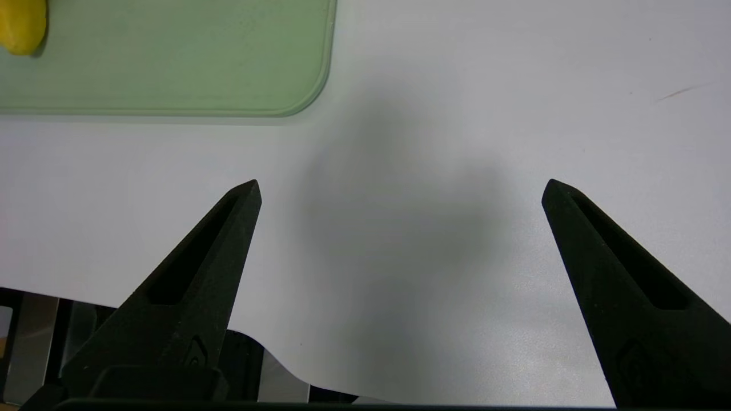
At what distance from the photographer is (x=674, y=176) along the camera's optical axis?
193 mm

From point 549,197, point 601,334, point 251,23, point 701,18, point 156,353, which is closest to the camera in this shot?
point 156,353

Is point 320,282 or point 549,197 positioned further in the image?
point 320,282

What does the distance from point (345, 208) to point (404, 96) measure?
0.080 m

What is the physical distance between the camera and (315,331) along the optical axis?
0.234 meters

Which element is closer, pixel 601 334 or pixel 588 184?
pixel 601 334

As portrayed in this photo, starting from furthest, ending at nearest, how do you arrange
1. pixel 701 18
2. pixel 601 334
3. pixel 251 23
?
pixel 251 23 > pixel 701 18 > pixel 601 334

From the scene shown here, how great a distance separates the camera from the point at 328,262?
23.6 cm

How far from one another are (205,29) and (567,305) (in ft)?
0.988

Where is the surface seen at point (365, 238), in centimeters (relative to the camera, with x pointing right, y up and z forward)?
(-0.2, -1.9, 23.1)

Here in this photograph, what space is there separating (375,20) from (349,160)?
9.4 centimetres

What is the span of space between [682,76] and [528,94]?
7.7cm

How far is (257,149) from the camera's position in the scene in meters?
0.255

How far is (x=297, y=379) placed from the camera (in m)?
0.236

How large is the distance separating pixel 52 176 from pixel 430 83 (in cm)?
30.8

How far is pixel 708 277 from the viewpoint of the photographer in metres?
0.186

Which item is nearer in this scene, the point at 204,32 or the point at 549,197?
the point at 549,197

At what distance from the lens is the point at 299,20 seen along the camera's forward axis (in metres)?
0.252

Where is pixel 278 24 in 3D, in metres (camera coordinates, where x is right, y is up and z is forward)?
(-0.062, 0.127, 0.256)

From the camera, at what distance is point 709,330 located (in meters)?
0.067

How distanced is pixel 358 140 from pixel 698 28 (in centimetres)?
19.4

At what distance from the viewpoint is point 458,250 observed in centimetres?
21.7

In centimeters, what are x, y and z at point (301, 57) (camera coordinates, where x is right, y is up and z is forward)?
(-4.5, 10.1, 25.0)
